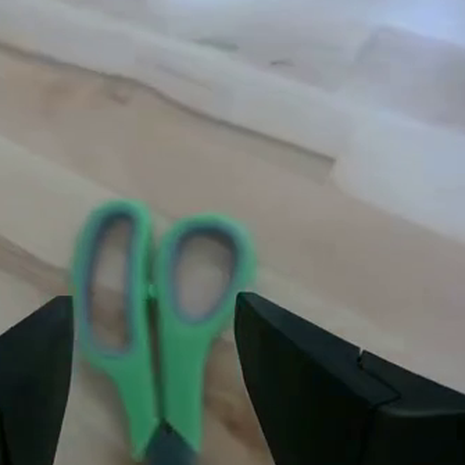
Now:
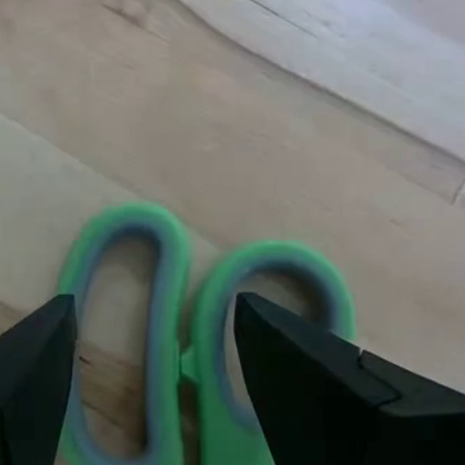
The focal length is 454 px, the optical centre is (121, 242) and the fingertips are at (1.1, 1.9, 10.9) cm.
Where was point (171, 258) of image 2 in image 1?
[138, 227]
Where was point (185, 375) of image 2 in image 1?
[150, 296]
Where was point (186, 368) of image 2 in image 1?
[151, 293]
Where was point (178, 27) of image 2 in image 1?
[150, 102]
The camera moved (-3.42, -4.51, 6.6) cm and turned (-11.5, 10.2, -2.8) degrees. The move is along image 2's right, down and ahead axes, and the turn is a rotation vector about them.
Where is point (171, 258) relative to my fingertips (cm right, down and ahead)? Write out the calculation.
Match in image 1: (138, 227)
Lens distortion: small
Corrected for the turn = (138, 227) rotated by (11.5, -10.2, 2.8) degrees = (59, 132)
Shift in y = 132 - 258 = -126 px
Pixels from centre = 132 - 242 = -110 px
Depth = (focal length · move down - pixels from centre · move ahead) / shift = (454 · (-4.51) - (-110) · 6.6) / (-126) = (-2047.54 - (-726)) / (-126) = -1321.54 / (-126) = 10.5 cm
Right of the camera = (x - centre x) · depth / focal length = (171 - 121) · 10.5 / 454 = 1.2 cm
Down from the camera = (y - centre y) · depth / focal length = (258 - 242) · 10.5 / 454 = 0.4 cm
Offset = (right, down, depth) - fingertips = (1.2, 0.4, 10.5) - (1.1, 1.9, 10.9) = (0.1, -1.5, -0.4) cm
Would closing now pinch that exact spot? maybe
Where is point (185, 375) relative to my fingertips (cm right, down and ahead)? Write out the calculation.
Match in image 1: (150, 296)
Lens distortion: small
Corrected for the turn = (150, 296) rotated by (11.5, -10.2, 2.8) degrees = (68, 204)
Shift in y = 204 - 375 = -171 px
Pixels from centre = 204 - 242 = -38 px
Depth = (focal length · move down - pixels from centre · move ahead) / shift = (454 · (-4.51) - (-38) · 6.6) / (-171) = (-2047.54 - (-250.8)) / (-171) = -1796.74 / (-171) = 10.5 cm
Right of the camera = (x - centre x) · depth / focal length = (185 - 121) · 10.5 / 454 = 1.5 cm
Down from the camera = (y - centre y) · depth / focal length = (375 - 242) · 10.5 / 454 = 3.1 cm
Offset = (right, down, depth) - fingertips = (1.5, 3.1, 10.5) - (1.1, 1.9, 10.9) = (0.4, 1.2, -0.4) cm
Would closing now pinch that exact spot? maybe
